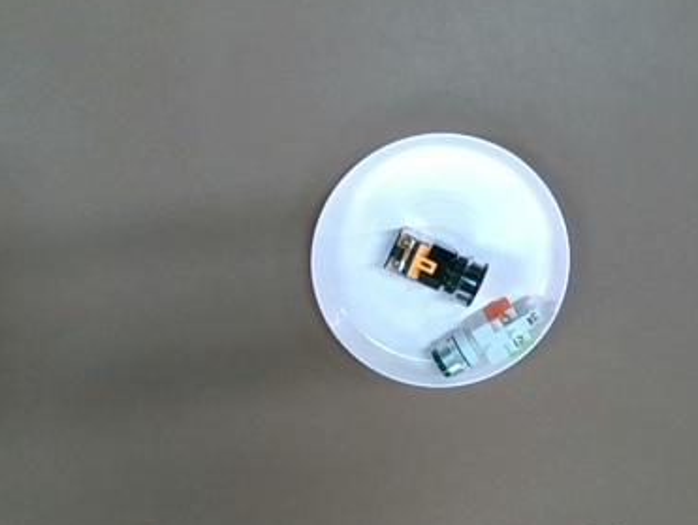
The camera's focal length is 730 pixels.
i need the depth for the spot at pixel <49, 247>
Measure in cm. Round it.
about 55 cm

What's the camera depth reading for the spot at pixel <674, 160> in cm? Round it.
about 51 cm

what is distance between the spot at pixel <49, 247> and the spot at pixel <618, 377>
Measure in cm. Round it.
about 43 cm

How far away from the viewer does the spot at pixel <200, 413> sit in cm? Round it.
about 57 cm

Where along the depth axis is the spot at pixel <221, 367>, counting from the camera in cm? Round it.
about 56 cm

What's the distance to the spot at pixel <618, 377> from the camera position in cm? Round it.
about 54 cm

Give me the direct distance from the spot at pixel <428, 334> to the spot at pixel <221, 367>. Measure in cm. Round it.
about 16 cm

